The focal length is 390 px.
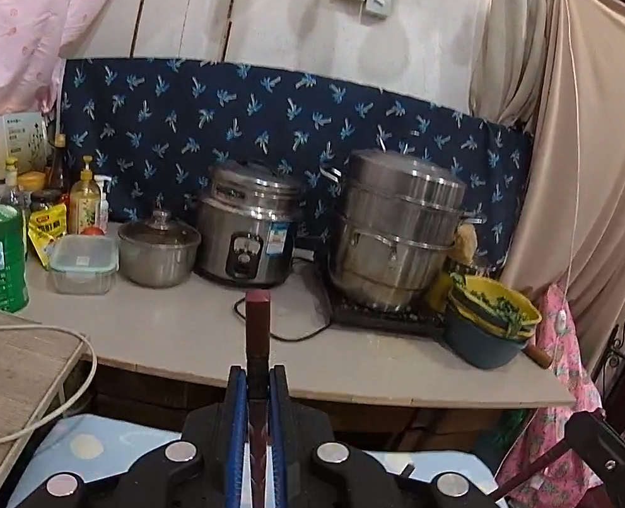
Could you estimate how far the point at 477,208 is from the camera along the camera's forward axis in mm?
1106

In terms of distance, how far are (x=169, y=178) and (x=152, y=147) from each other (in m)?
0.11

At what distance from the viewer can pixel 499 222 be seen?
1085 millimetres

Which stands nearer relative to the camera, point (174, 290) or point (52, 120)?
point (174, 290)

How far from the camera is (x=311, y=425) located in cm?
9.0

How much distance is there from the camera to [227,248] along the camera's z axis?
831mm

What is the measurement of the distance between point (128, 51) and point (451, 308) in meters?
1.14

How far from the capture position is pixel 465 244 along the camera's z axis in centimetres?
94.4

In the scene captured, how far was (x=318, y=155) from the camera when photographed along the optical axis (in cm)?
106.2

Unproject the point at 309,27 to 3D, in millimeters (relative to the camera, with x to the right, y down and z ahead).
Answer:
(12, -687, 1035)

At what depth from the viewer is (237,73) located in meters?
0.95

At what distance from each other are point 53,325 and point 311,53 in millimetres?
1000

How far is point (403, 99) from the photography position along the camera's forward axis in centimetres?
103.2

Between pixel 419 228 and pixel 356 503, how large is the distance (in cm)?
74.6

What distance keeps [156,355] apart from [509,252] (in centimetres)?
103.1

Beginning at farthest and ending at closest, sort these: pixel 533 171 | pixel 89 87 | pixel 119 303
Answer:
pixel 533 171 > pixel 89 87 > pixel 119 303

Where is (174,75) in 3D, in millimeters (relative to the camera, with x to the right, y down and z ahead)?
(-361, -495, 934)

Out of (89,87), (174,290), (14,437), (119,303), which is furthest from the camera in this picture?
(89,87)

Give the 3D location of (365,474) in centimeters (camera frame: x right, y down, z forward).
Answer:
(1.2, 4.4, 6.9)

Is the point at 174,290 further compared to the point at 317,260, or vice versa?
the point at 317,260

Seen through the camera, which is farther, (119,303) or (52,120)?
(52,120)

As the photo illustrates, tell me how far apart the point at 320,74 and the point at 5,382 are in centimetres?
110.4

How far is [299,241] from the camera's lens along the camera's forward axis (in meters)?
1.17
